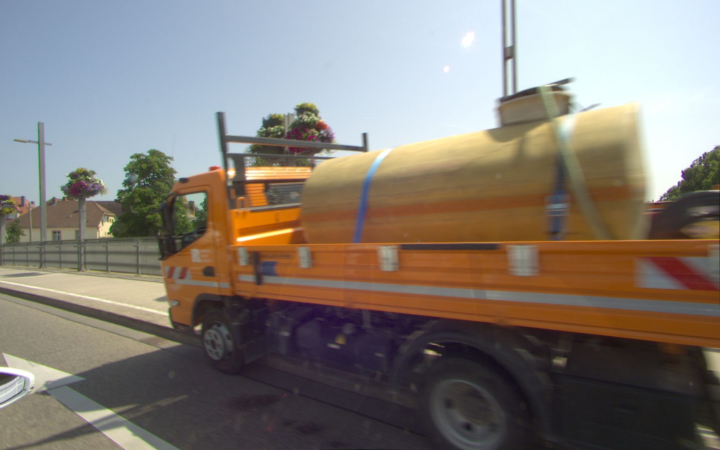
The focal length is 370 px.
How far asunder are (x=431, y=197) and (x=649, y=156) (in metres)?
1.26

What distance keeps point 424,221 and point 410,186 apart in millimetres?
276

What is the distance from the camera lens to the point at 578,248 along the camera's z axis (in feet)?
6.00

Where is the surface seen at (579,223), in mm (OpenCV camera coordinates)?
(1288, -48, 2161)

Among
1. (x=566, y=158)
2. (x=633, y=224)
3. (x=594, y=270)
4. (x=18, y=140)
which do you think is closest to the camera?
(x=594, y=270)

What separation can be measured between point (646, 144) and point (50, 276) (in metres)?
17.4

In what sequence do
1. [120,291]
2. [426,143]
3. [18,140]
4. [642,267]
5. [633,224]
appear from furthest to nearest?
[18,140] > [120,291] > [426,143] > [633,224] > [642,267]

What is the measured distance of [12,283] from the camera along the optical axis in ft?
37.0

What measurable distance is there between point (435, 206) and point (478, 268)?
663 millimetres

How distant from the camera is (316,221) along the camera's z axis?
3225 millimetres

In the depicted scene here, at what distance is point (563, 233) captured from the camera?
6.76 ft

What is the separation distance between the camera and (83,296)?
27.8ft

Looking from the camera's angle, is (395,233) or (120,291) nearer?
(395,233)

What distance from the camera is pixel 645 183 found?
209 cm

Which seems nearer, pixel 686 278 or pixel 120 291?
pixel 686 278

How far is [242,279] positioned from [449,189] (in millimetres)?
1939

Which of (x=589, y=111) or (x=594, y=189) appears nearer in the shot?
(x=594, y=189)

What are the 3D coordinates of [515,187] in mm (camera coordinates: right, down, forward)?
(974, -269, 2309)

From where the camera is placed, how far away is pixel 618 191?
2.02 meters

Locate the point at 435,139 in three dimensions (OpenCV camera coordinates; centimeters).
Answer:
(63, -74, 307)

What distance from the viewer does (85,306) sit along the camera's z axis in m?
7.40

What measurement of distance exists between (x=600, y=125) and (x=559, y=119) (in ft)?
0.78

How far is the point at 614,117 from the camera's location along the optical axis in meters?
2.24
